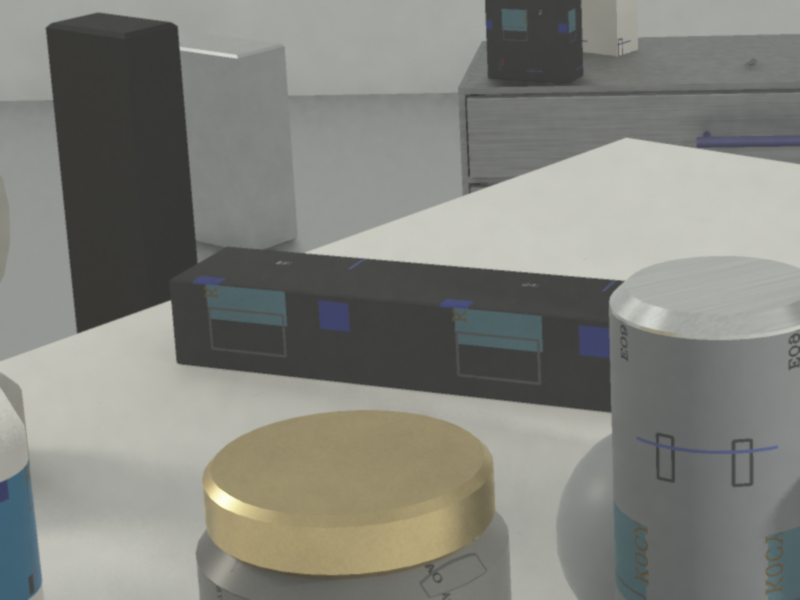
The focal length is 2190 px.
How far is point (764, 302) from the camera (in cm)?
51.0
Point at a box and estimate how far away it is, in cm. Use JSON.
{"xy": [398, 325], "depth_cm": 84.2}
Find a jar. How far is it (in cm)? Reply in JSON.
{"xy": [353, 512], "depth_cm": 47.0}
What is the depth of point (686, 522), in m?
0.519
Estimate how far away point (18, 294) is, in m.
3.242
